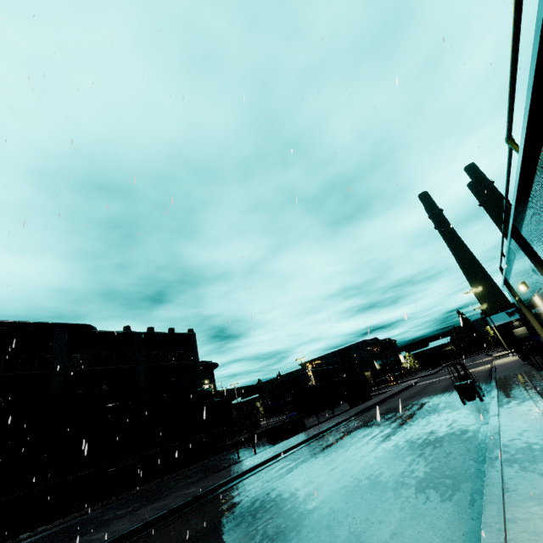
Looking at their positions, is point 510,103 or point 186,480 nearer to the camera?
point 510,103

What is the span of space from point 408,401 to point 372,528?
23.0 meters

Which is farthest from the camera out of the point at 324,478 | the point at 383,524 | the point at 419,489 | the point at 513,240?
the point at 324,478

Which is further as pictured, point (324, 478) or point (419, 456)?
point (324, 478)

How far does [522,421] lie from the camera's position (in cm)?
903

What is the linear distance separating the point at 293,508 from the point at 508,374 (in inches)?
875

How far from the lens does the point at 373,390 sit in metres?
57.9

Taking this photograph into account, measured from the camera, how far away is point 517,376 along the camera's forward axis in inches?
753

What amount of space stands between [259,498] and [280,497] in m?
1.10

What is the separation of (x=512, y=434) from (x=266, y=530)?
7602 millimetres

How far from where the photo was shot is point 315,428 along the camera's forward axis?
78.0ft

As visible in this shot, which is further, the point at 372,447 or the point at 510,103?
the point at 372,447

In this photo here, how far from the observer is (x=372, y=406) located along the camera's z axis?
95.0ft

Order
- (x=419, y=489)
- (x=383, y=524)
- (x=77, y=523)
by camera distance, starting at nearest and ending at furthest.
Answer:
(x=383, y=524), (x=419, y=489), (x=77, y=523)

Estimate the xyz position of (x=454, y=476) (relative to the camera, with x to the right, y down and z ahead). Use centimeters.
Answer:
(481, 539, 714)

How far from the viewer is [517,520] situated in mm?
4281

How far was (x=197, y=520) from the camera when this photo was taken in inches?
380

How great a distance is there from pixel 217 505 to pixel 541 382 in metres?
17.3

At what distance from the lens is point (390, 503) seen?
264 inches

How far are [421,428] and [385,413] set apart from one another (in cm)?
962

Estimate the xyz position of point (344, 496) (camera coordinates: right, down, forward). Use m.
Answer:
(2.14, 6.57, 7.92)

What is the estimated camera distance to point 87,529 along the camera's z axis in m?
13.9

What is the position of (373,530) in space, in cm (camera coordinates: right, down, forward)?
(216, 547, 573)
